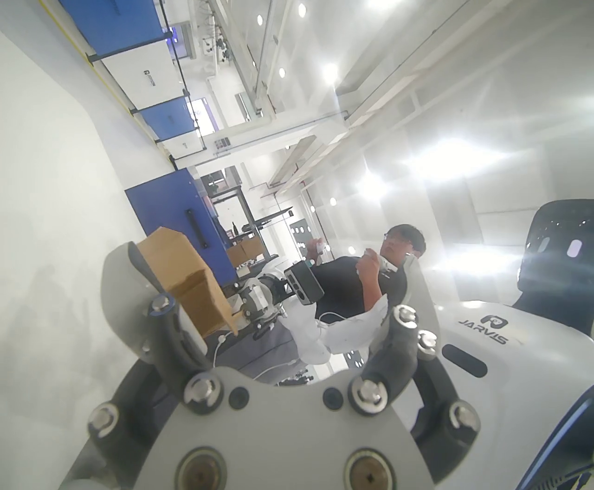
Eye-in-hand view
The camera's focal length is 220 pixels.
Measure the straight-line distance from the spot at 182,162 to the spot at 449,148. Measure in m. Just about 6.78 m.
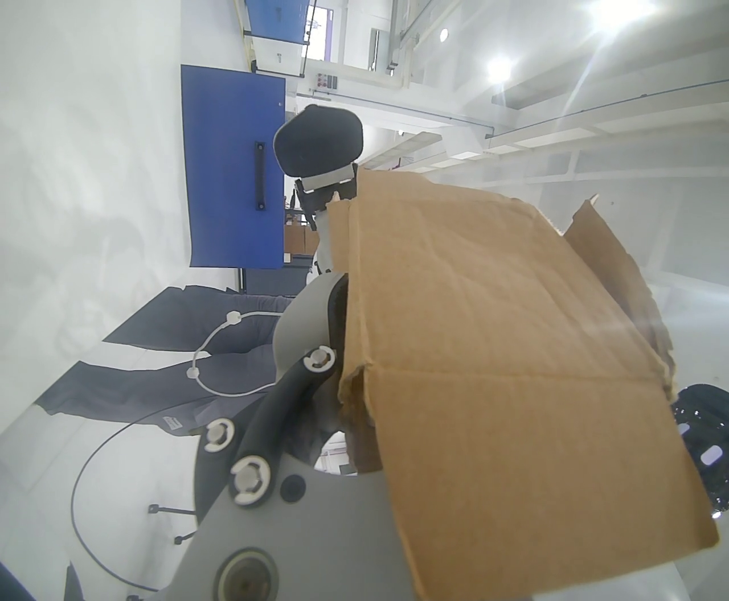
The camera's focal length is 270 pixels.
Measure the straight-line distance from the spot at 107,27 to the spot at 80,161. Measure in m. Just about 0.15 m.
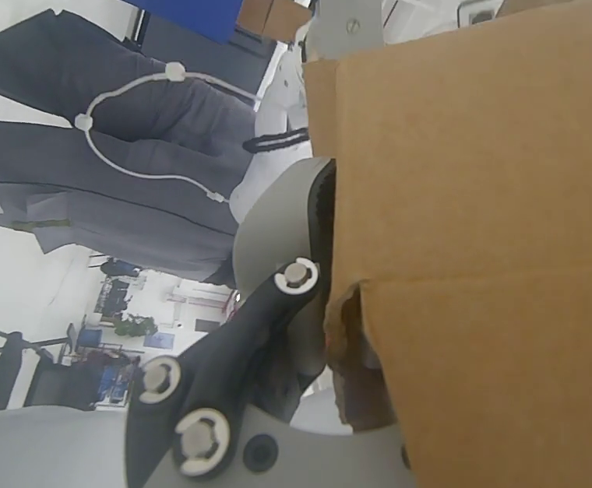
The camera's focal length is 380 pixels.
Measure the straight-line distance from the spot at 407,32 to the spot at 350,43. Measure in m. Just about 8.43 m.
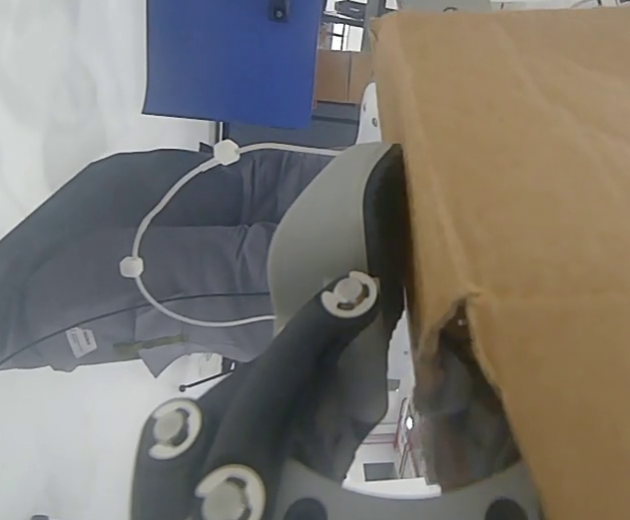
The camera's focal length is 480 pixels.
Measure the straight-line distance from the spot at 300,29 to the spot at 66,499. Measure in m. Just about 2.25 m.
